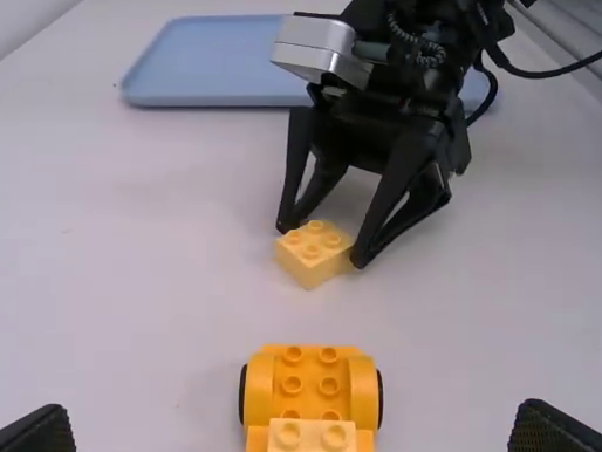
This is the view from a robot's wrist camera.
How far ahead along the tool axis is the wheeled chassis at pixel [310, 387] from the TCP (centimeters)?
8.4
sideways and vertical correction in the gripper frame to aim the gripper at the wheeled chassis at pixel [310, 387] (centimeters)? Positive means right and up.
0.8, -6.3
